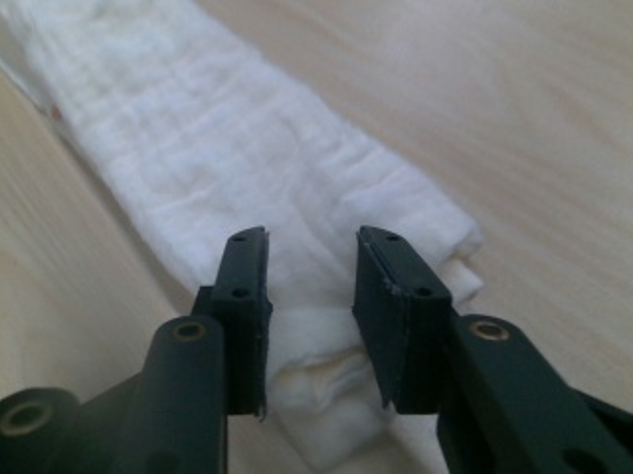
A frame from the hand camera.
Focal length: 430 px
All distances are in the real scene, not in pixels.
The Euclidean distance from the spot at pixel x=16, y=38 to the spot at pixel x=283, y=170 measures 0.150 metres.
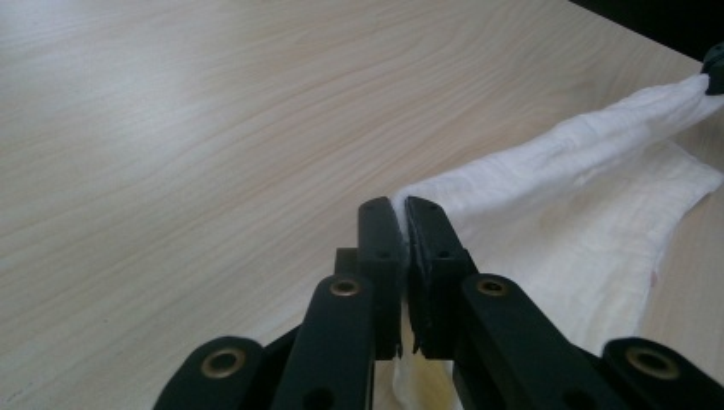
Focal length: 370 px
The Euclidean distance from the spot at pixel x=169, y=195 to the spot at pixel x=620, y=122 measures 0.256 metres.
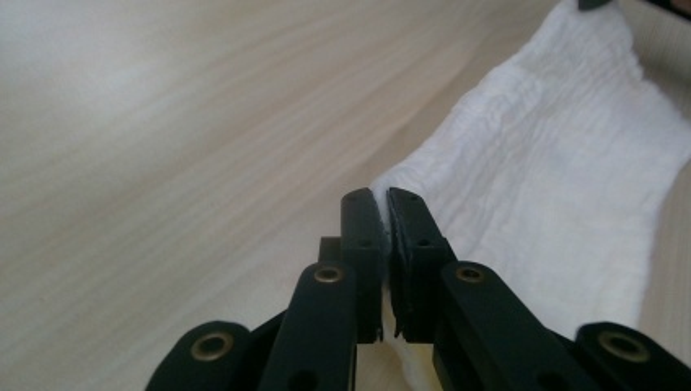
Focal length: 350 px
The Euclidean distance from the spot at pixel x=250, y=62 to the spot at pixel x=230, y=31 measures 0.034 metres.
